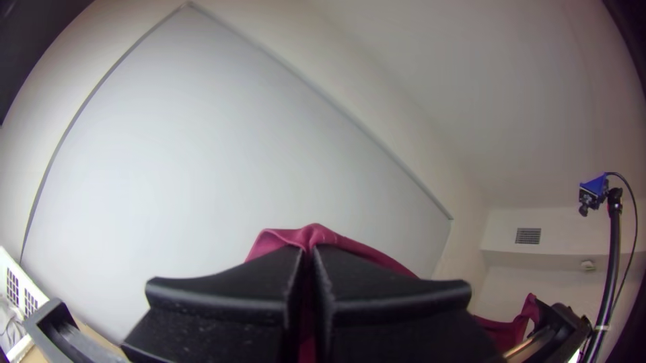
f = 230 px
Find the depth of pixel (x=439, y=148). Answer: 121.5 cm
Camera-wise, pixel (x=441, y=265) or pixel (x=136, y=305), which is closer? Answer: pixel (x=136, y=305)
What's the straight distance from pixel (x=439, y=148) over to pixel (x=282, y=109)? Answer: 95.5 cm
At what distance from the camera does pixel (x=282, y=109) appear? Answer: 88.8 cm
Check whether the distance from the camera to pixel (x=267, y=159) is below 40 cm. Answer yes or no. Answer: no
